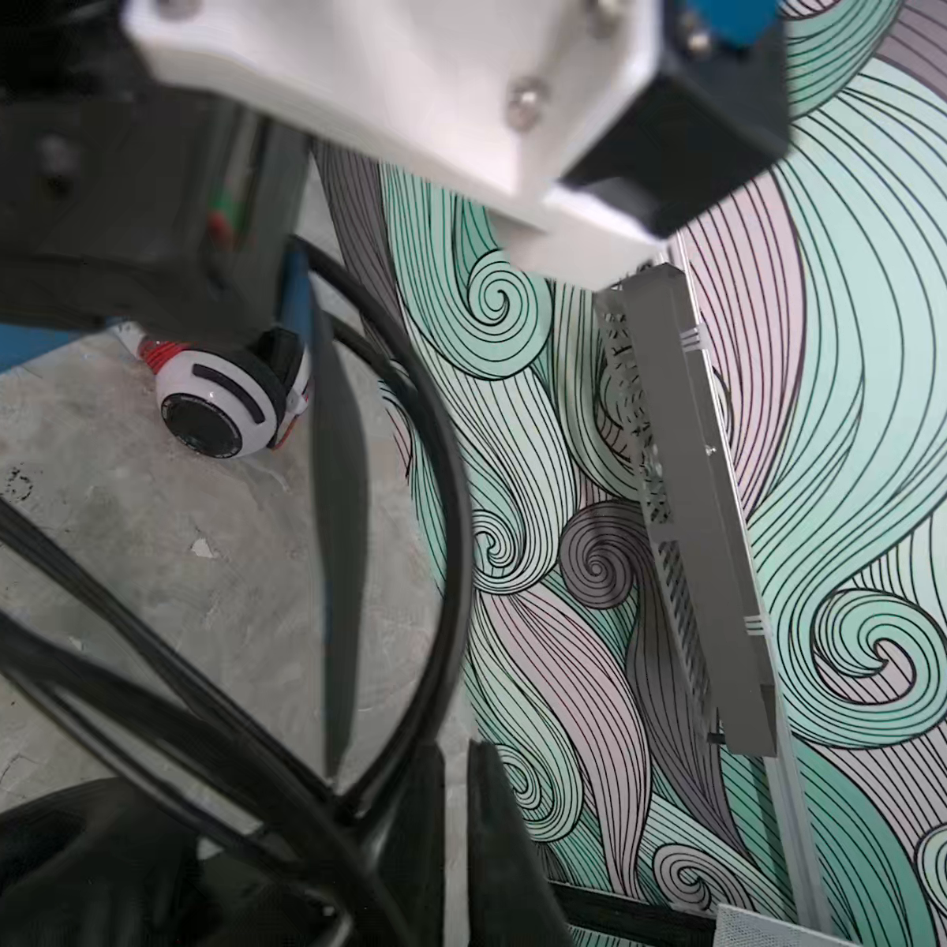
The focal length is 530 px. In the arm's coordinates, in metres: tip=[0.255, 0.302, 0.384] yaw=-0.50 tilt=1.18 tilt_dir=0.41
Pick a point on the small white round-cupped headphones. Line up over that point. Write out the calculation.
Small white round-cupped headphones: at (231, 396)
Spot straight below the gripper: (449, 770)
Offset right in the picture ≈ 0.128 m (measured in the arm's xy plane; from this camera angle, the point appears left of the landing spot)
Offset up in the picture ≈ 0.209 m
Picture right, in the arm's axes = (cos(yaw), sin(yaw)) = (cos(-0.50), sin(-0.50)) = (0.878, -0.479)
Picture up, in the arm's axes = (-sin(yaw), cos(yaw)) = (0.479, 0.878)
Move = offset right × picture right + offset up × picture up = 0.128 × (0.878, -0.479) + 0.209 × (0.479, 0.878) = (0.212, 0.122) m
Target = tip + move = (0.255, 0.302) + (0.212, 0.122) = (0.467, 0.424) m
Distance to move = √(0.212² + 0.122²) = 0.245 m
Lined up before the move (within 0.02 m)? 0.245 ≥ 0.02, so no
